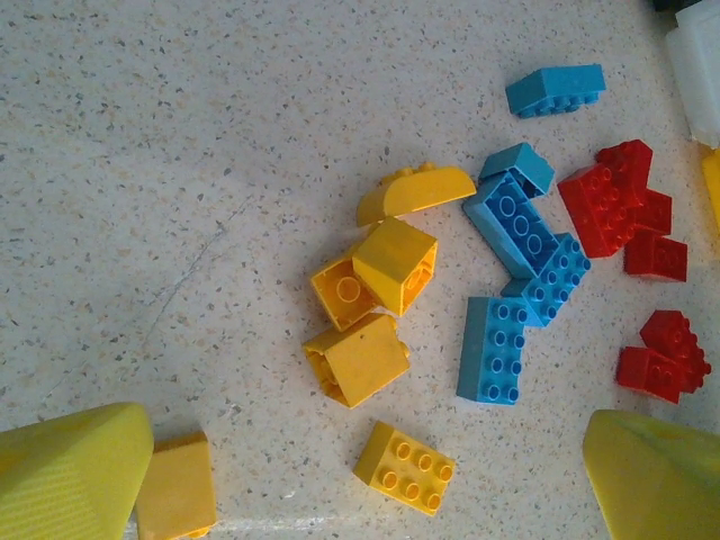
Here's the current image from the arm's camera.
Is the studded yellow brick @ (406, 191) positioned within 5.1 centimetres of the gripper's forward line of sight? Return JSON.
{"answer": true}

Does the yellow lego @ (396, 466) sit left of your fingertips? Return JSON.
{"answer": false}

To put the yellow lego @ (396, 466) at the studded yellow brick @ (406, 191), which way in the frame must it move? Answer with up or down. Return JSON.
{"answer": "up"}

